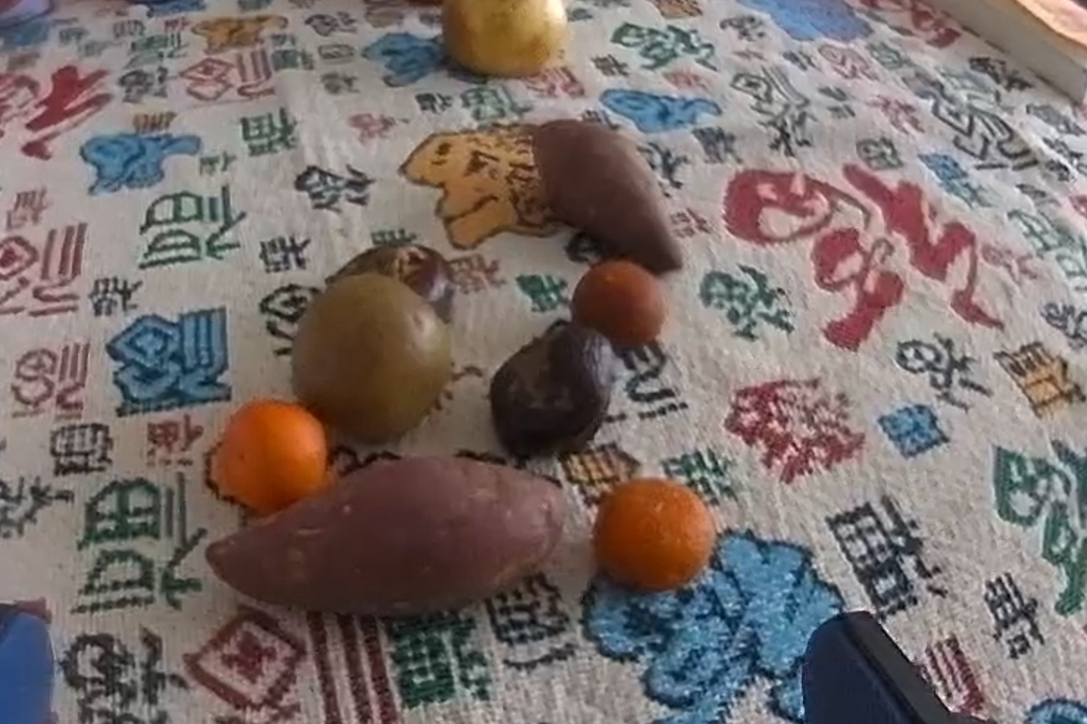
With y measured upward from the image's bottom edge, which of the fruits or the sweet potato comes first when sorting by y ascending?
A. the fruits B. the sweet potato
B
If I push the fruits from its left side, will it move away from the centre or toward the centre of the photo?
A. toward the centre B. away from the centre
A
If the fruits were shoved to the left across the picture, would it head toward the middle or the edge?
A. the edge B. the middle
A
